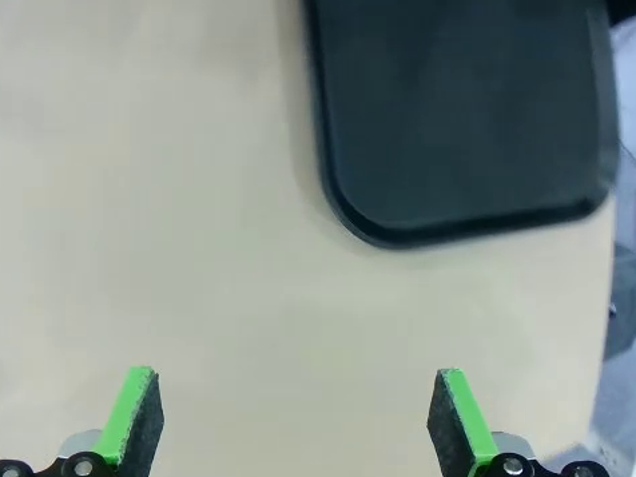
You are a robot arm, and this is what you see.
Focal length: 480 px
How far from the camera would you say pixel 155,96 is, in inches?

10.7 in.

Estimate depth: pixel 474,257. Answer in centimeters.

34.7 cm.

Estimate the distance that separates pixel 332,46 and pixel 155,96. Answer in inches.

4.4 in.

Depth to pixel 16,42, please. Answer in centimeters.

24.2 cm.

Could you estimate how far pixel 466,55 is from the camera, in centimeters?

31.2 cm.

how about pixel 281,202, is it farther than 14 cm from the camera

Yes.

